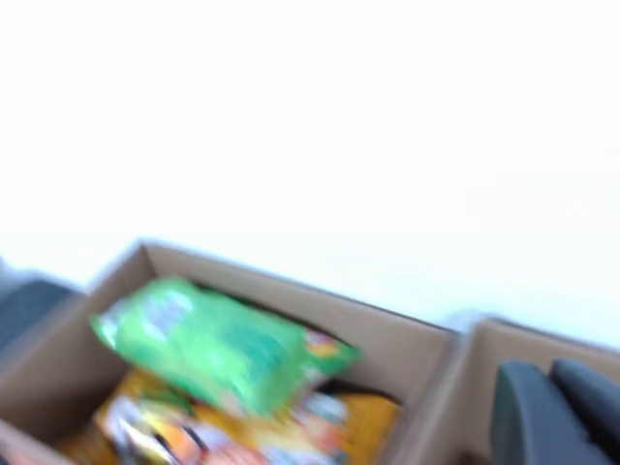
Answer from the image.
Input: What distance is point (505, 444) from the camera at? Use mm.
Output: 108 millimeters
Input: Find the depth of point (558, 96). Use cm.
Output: 29.2 centimeters
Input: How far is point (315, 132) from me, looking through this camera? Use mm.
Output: 375 millimeters
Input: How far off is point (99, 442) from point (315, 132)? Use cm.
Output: 31.2 centimeters
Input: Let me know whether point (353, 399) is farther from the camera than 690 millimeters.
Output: no
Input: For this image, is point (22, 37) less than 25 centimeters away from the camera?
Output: no
